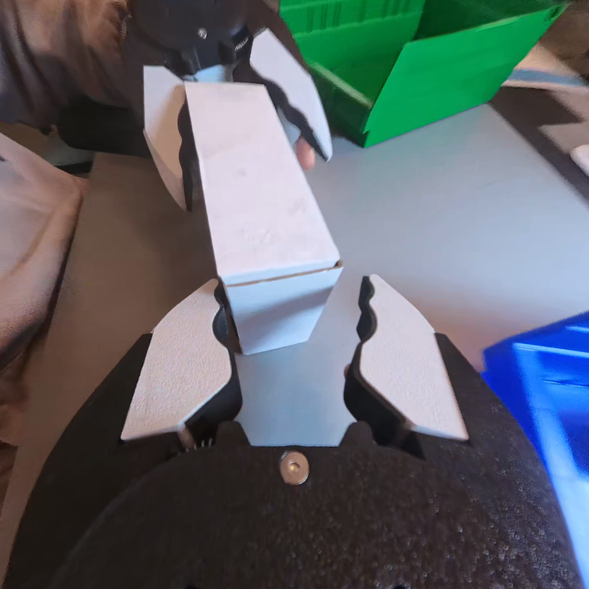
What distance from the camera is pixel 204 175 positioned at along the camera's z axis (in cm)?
11.8

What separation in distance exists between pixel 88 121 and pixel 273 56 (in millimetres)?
252

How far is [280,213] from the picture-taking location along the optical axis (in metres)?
0.111

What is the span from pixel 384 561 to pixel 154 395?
2.41 inches

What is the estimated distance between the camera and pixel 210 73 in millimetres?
182

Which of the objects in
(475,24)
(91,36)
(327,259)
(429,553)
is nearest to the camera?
(429,553)

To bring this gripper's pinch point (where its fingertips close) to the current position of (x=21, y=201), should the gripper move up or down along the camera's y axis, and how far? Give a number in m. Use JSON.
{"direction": "up", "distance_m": 0.080}

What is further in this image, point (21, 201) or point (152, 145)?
point (21, 201)

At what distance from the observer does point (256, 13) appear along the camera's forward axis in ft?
0.556

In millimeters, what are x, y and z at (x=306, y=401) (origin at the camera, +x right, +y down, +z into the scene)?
(9, 77, 179)

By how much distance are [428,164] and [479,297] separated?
18.6 cm

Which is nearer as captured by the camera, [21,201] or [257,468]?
[257,468]

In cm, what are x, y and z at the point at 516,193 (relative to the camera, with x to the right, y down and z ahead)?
(26.6, -12.1, 29.6)

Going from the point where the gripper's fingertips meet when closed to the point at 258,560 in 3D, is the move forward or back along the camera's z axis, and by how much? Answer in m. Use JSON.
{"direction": "back", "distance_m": 0.105}

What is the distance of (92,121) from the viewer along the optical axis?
0.931ft

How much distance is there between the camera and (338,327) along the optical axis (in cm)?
20.6

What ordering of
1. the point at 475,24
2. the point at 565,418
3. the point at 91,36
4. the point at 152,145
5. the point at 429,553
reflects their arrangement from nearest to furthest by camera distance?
the point at 429,553, the point at 152,145, the point at 565,418, the point at 91,36, the point at 475,24

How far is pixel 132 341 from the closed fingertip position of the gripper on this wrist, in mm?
140

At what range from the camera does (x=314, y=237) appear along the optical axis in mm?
107

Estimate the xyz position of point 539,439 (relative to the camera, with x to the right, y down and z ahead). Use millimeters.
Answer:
(129, 76, 131)

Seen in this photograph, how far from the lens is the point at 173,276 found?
21.8cm

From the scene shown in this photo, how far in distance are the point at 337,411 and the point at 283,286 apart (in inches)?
4.56

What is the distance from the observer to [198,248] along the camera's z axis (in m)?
0.234

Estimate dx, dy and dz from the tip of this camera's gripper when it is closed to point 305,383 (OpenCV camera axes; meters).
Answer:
(0.008, 0.074, 0.040)

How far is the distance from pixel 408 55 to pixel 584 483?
0.366 metres

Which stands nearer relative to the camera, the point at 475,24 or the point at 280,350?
the point at 280,350

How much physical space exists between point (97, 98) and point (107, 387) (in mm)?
376
